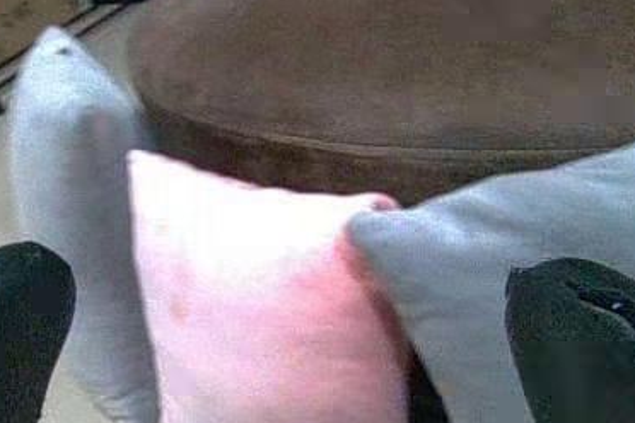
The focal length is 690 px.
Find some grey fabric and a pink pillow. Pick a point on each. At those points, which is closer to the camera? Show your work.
Grey fabric: at (77, 125), depth ≈ 59.4 cm
Pink pillow: at (270, 326), depth ≈ 43.6 cm
Comparison: 43.6 < 59.4
Answer: pink pillow
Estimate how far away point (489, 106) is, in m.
0.399
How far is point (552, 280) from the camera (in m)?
0.091
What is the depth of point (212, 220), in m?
0.481
